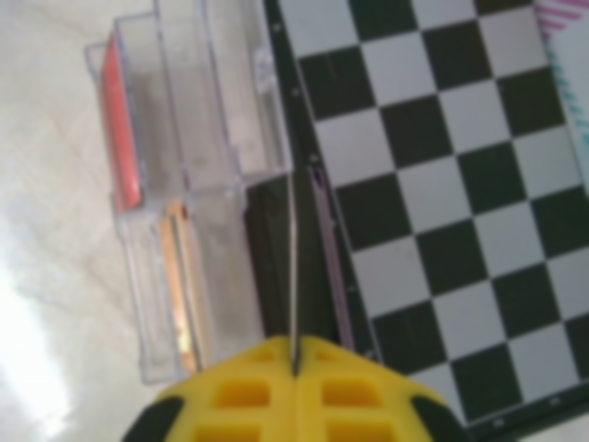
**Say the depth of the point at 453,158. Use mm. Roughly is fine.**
220 mm

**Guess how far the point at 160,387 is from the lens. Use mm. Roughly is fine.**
233 mm

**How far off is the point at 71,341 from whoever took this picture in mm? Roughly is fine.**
229 mm

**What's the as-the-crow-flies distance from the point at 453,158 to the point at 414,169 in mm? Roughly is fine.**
26 mm

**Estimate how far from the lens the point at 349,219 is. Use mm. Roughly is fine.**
211 mm

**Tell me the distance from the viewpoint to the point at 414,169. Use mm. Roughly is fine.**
217 mm

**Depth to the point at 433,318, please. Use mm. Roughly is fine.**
215 mm

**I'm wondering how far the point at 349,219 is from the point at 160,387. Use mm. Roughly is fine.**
163 mm

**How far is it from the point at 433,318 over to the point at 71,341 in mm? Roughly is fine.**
226 mm

